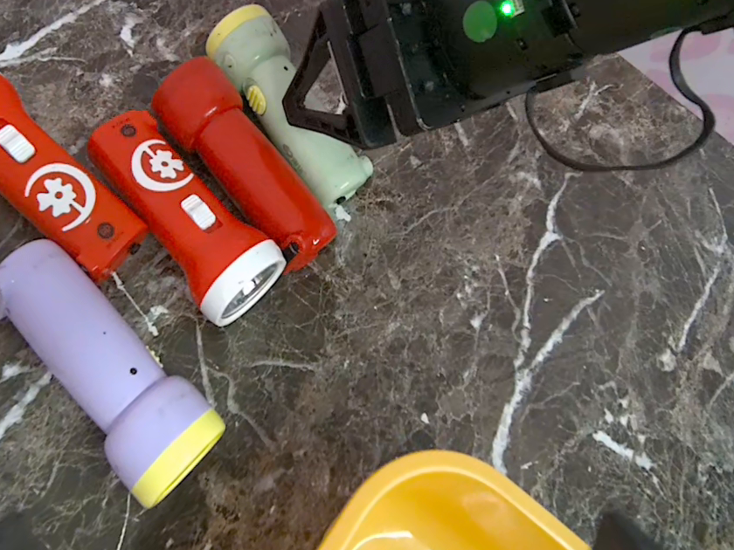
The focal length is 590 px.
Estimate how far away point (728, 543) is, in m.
0.335
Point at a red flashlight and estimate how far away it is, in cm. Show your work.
Position in the image: (200, 112)
Edges: (172, 72), (311, 260)
Size in pixels = sqrt((311 - 172)^2 + (260 - 72)^2) = 234 px
Real size: about 12.1 cm
Depth = focal length * real size / size in pixels = 590 * 12.1 / 234 = 30.5 cm
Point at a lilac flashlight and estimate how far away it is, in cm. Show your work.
Position in the image: (159, 424)
Edges: (11, 253), (190, 471)
Size in pixels = sqrt((190 - 11)^2 + (471 - 253)^2) = 282 px
Real size: about 11.9 cm
Depth = focal length * real size / size in pixels = 590 * 11.9 / 282 = 24.9 cm
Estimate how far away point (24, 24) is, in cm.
35.3
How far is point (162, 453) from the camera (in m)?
0.236
